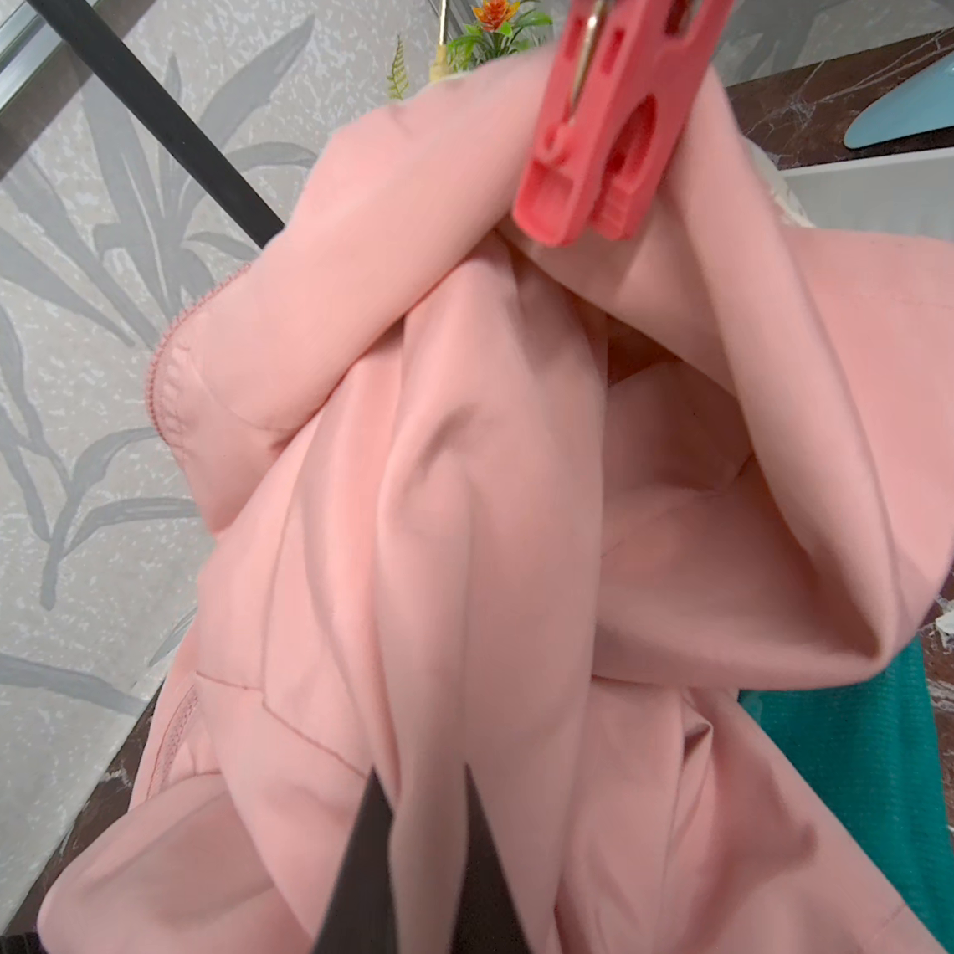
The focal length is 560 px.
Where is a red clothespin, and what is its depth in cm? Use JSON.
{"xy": [637, 44], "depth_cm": 7.0}
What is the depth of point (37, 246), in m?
0.486
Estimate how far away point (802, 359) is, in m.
0.090
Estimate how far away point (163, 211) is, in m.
0.542
